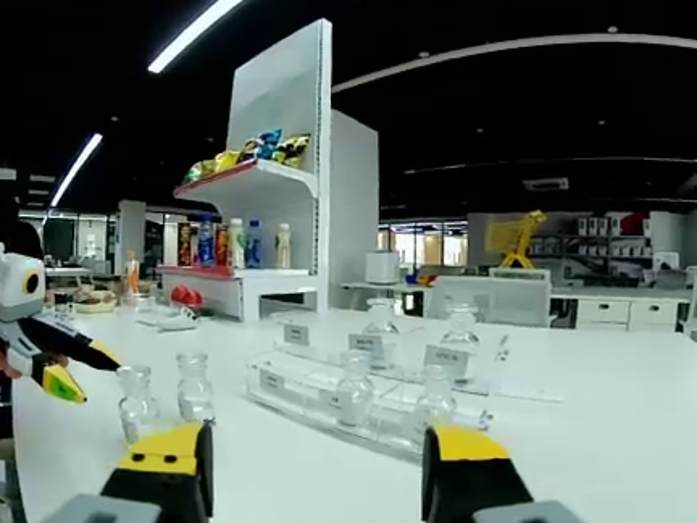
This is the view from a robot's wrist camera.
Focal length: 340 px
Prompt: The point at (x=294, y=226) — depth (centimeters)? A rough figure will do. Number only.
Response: 135

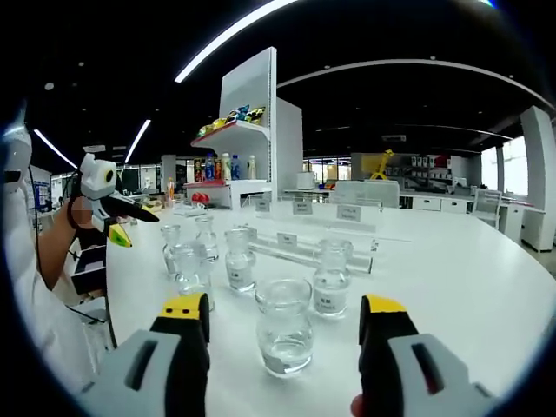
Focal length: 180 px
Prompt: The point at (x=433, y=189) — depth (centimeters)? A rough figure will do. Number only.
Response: 403

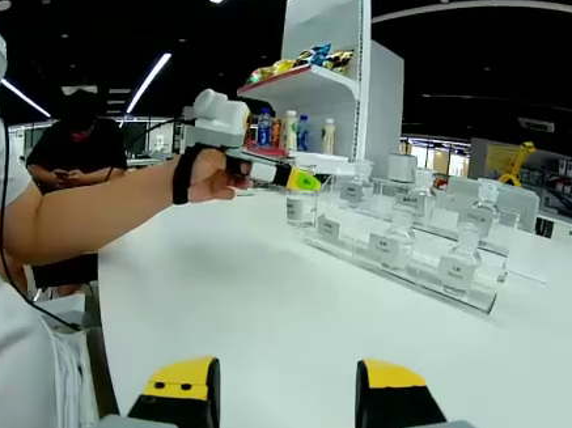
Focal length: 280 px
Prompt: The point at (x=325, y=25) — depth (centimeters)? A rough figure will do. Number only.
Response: 130

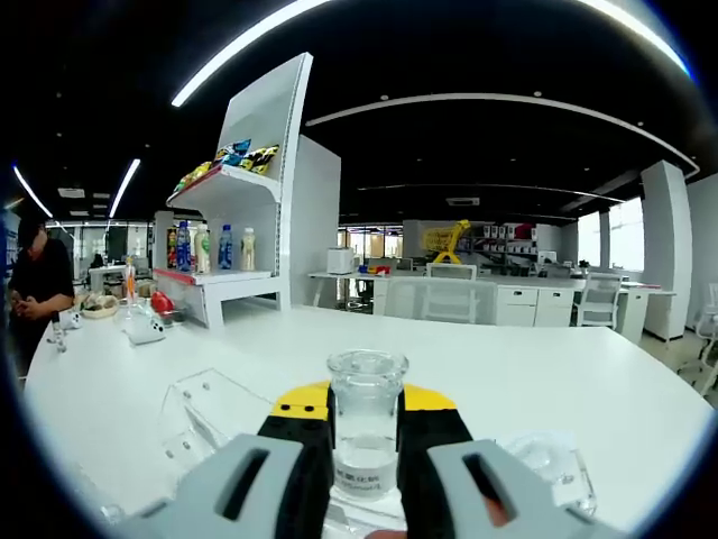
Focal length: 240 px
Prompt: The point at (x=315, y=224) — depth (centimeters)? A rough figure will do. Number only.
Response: 299

